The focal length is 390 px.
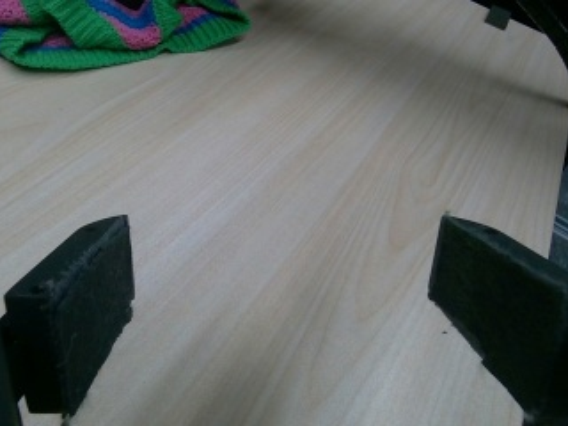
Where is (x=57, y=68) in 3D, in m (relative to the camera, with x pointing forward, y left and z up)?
(0.198, 0.123, 0.079)

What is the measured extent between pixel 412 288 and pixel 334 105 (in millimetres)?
123

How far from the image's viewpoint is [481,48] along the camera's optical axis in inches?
13.66

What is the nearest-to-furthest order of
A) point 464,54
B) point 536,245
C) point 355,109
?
point 536,245
point 355,109
point 464,54

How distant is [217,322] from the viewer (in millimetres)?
142

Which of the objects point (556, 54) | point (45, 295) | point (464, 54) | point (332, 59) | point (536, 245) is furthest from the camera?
point (556, 54)

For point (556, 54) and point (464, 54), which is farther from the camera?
point (556, 54)

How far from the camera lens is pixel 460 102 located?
283mm

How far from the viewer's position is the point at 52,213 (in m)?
0.149

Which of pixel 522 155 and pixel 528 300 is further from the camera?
pixel 522 155

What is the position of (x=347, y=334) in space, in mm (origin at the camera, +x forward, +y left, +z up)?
(154, -24, -48)

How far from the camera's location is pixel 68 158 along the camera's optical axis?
0.547 ft

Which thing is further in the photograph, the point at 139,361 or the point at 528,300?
the point at 139,361

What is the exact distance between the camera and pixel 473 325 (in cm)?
8.4

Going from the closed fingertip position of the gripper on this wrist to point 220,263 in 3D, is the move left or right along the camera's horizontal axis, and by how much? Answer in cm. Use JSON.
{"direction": "left", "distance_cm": 2.5}

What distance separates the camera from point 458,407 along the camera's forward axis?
5.86 inches

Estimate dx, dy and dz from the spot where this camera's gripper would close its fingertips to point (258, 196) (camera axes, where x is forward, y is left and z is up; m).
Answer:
(0.070, 0.012, 0.016)

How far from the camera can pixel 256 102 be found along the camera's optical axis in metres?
0.226

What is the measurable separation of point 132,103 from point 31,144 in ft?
0.180

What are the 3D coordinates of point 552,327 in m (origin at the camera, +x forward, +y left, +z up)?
(0.066, -0.043, -0.018)

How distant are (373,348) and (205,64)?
186mm

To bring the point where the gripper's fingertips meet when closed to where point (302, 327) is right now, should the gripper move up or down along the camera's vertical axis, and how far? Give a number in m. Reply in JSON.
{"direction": "down", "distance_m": 0.037}

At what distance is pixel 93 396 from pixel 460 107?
27.8 cm

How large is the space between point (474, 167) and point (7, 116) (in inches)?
10.07

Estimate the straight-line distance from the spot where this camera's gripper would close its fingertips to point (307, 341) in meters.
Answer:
0.054

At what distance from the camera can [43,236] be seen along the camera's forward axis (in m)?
0.142

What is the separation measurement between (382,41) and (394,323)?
23.5cm
